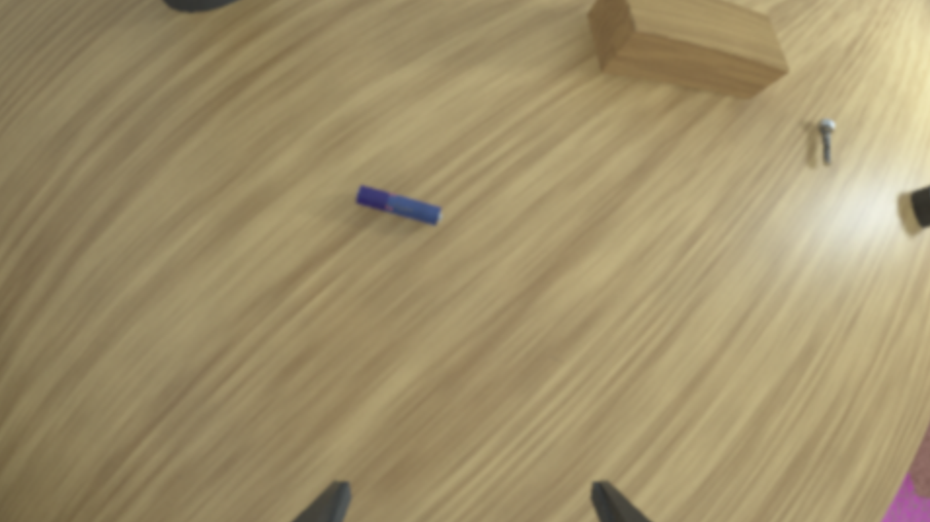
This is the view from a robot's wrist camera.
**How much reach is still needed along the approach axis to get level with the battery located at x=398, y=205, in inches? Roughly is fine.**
Approximately 5 in

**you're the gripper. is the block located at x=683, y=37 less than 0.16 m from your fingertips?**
No

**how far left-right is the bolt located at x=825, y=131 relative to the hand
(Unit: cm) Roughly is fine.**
Right 30 cm

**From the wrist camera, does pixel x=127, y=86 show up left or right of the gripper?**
Left

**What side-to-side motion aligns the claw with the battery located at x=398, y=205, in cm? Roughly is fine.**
Left 4 cm

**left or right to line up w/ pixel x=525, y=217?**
Right

